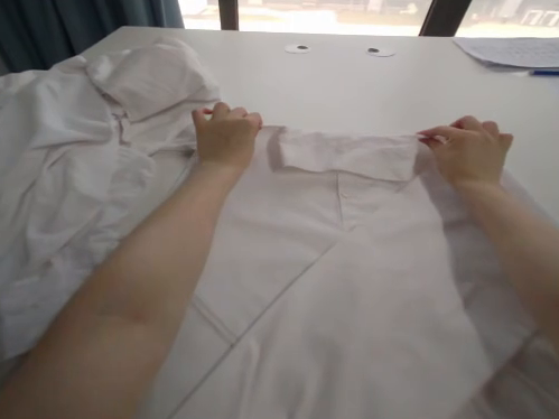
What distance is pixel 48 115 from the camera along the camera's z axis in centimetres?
39.1

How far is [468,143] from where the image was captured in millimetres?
410

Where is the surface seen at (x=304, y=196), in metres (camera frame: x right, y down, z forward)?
(0.030, -0.023, 0.438)

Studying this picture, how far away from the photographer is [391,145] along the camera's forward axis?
46.2 centimetres

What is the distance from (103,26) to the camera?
3.325ft

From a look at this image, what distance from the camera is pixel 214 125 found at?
402 millimetres

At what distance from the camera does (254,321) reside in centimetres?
34.2

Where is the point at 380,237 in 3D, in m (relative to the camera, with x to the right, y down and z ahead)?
(0.106, 0.035, 0.402)

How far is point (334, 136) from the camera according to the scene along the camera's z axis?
1.517ft

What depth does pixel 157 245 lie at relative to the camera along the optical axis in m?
0.26

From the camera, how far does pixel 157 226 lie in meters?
0.28

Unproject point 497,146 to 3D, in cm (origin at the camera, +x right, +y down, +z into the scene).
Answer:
(25.9, -10.1, 41.9)
